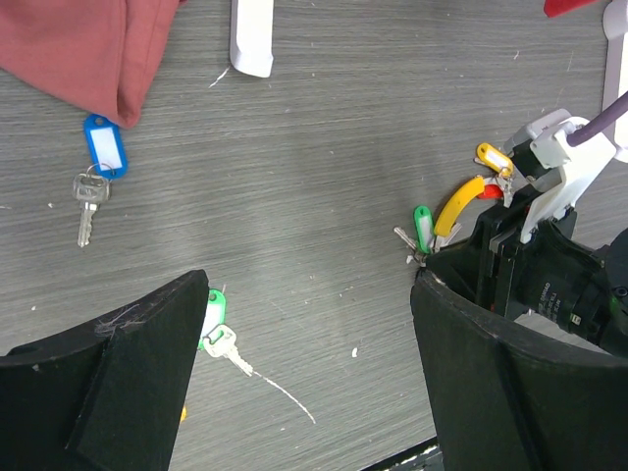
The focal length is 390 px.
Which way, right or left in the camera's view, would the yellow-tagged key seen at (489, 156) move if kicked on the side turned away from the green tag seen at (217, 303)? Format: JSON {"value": "left"}
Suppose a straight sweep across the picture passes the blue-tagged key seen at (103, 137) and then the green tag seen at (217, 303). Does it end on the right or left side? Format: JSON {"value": "right"}
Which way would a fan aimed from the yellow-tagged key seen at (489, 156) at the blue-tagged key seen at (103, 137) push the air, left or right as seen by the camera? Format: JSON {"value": "left"}
